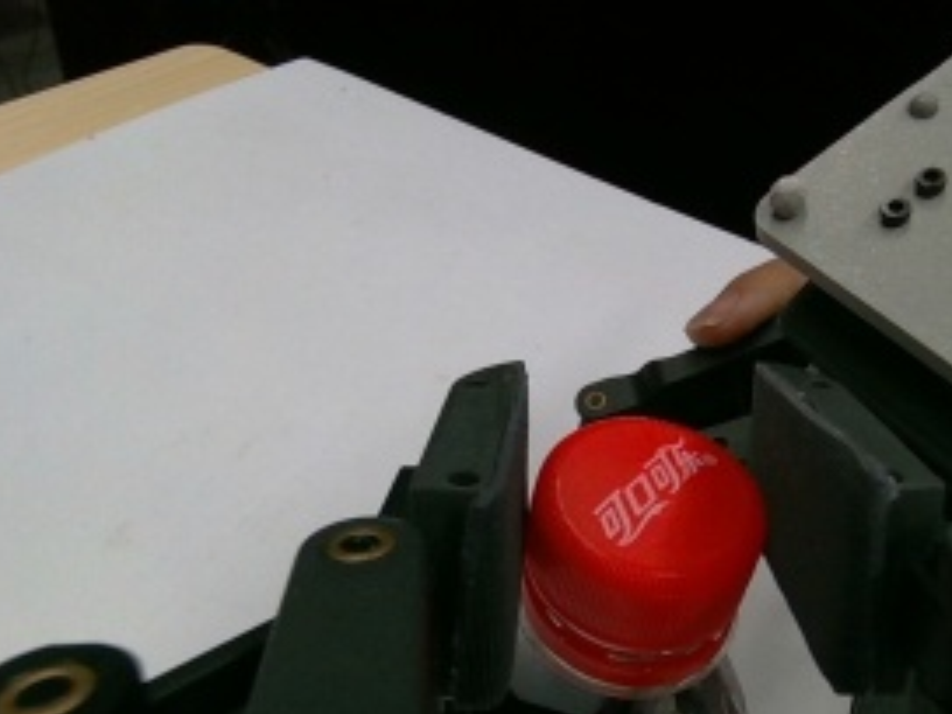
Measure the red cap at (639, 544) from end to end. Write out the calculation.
True size ≈ 3.6 cm
Endpoints: (591, 688), (678, 429)
Size in the image = √((678 − 591)² + (688 − 429)²) = 273 px
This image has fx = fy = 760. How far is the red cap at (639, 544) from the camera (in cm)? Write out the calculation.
Distance = focal length × true size ÷ size in the image = 760 × 3.6 ÷ 273 = 10.0 cm
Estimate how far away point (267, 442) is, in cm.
32.7
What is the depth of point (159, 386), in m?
0.334
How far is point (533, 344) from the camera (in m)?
0.411
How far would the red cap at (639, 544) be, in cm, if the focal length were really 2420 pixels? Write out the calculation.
Distance = focal length × true size ÷ size in the image = 2420 × 3.6 ÷ 273 = 31.9 cm
